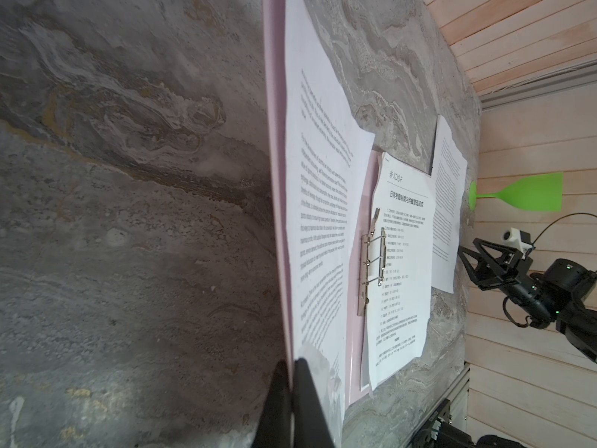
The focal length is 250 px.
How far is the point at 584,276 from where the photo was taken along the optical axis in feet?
1.66

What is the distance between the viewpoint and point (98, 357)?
0.14 m

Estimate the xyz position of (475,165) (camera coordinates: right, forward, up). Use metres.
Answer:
(0.487, 0.716, 0.149)

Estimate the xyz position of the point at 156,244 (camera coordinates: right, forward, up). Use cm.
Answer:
(-9.2, 15.9, -1.2)

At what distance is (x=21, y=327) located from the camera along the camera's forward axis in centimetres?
11.7

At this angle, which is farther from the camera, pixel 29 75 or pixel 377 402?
pixel 377 402

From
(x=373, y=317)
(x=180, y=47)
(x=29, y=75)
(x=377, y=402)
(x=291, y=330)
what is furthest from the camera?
(x=377, y=402)

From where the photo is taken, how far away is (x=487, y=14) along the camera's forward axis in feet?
1.65

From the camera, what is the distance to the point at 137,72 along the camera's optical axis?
15.0 centimetres

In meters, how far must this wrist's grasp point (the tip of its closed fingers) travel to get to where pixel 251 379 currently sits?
0.14

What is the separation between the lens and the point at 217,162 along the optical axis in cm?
18.6

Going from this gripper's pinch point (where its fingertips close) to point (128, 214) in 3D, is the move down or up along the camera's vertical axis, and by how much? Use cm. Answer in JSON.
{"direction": "up", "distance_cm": 5.9}

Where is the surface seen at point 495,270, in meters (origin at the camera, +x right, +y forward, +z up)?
(0.407, 0.531, -0.091)

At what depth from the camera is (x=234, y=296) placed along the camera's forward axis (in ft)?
0.65

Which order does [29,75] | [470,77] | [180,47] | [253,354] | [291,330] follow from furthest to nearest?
[470,77] > [253,354] > [180,47] > [29,75] > [291,330]

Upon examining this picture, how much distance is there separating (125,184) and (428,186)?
479 mm

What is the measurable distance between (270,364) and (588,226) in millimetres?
841

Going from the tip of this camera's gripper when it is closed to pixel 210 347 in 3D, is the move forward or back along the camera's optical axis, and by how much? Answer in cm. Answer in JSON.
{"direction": "forward", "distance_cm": 9.3}

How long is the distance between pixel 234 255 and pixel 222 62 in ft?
0.45

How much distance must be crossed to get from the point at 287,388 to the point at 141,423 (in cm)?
14.3

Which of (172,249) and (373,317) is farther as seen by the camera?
(373,317)

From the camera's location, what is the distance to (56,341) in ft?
0.41

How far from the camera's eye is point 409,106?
16.20 inches

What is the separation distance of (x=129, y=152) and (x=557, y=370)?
982mm

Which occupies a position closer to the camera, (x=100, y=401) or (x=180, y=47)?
(x=100, y=401)

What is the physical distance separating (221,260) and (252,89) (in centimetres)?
13.1

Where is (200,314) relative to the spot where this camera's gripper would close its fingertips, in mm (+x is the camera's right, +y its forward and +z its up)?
(-68, 87, -9)
